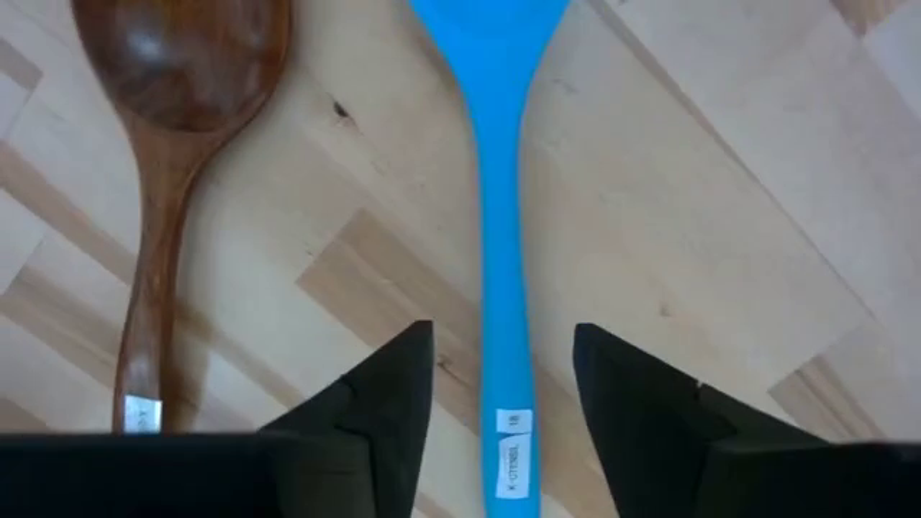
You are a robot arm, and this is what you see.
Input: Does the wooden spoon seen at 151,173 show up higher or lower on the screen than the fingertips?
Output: Higher.
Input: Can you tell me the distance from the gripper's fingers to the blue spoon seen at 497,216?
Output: 5 centimetres.
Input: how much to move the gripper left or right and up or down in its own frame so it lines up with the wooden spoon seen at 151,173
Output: Left: 11 centimetres / up: 3 centimetres.
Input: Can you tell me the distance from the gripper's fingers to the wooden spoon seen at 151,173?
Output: 12 centimetres.
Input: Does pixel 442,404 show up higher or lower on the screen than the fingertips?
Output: Lower.
